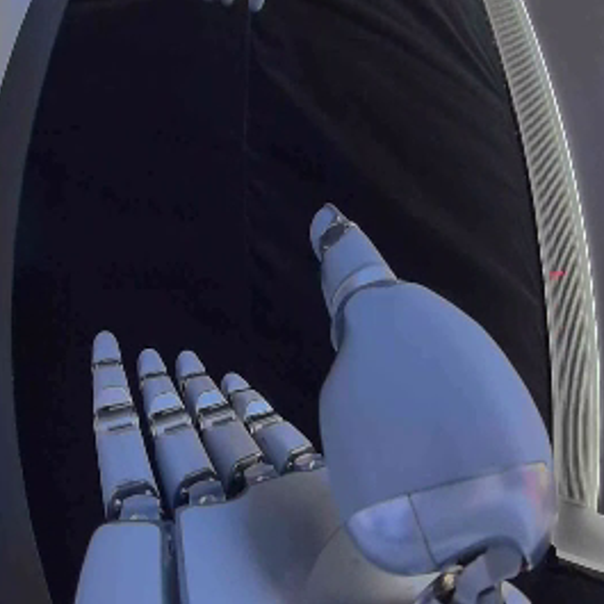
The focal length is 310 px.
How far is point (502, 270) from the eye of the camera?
77.3 cm

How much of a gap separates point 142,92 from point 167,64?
0.07 metres

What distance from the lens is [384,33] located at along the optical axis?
0.71m

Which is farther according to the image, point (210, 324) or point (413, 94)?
point (413, 94)

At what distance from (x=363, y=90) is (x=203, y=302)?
1.724 ft

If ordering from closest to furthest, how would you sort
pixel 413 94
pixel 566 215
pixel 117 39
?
pixel 117 39 < pixel 413 94 < pixel 566 215

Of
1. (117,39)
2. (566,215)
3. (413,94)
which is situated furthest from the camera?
(566,215)

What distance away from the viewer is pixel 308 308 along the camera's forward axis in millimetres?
522

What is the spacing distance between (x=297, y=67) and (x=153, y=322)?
49.3cm

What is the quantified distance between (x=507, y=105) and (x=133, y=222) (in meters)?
1.34

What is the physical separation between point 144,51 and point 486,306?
91.3cm

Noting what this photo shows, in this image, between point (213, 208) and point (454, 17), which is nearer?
point (213, 208)

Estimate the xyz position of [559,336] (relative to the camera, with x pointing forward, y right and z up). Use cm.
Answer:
(89.5, 95.9, -11.2)

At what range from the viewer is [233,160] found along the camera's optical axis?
0.50 metres

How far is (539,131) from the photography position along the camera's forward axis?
977 mm

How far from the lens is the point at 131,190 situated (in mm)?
427

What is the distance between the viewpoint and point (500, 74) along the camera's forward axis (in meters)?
1.01

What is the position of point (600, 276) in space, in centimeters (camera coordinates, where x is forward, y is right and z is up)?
(81.3, 112.2, 6.7)

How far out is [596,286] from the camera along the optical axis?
830mm

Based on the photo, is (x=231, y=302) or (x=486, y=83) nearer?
(x=231, y=302)

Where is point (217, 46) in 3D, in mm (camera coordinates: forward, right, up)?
(513, -174, 398)

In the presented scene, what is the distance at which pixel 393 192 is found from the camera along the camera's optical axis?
630 millimetres

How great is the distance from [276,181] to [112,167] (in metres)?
0.28
